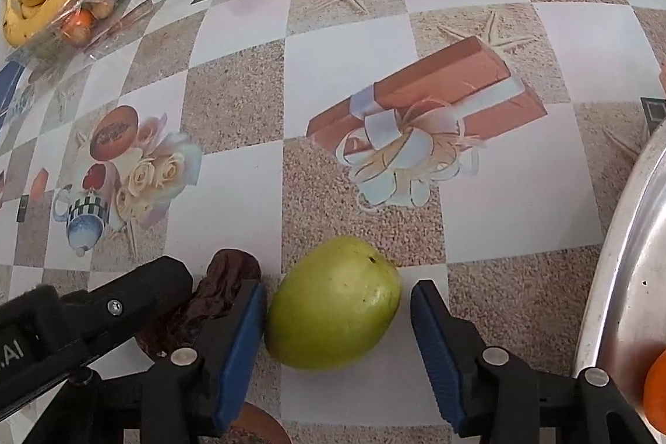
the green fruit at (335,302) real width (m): 0.037
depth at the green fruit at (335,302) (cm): 10.4
